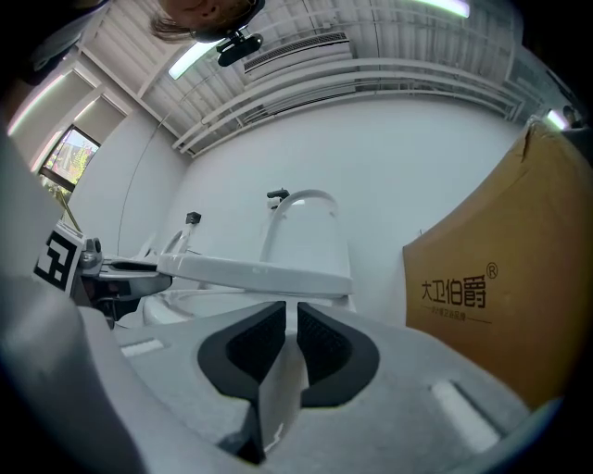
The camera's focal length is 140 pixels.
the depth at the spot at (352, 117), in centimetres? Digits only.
119.3

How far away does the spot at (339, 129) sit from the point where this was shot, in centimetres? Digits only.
118.5

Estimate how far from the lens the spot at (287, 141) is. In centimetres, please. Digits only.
136.9

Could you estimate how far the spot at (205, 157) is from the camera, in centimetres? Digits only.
204.7

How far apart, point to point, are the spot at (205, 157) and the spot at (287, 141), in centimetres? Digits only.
166.8

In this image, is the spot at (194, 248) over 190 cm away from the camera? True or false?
false

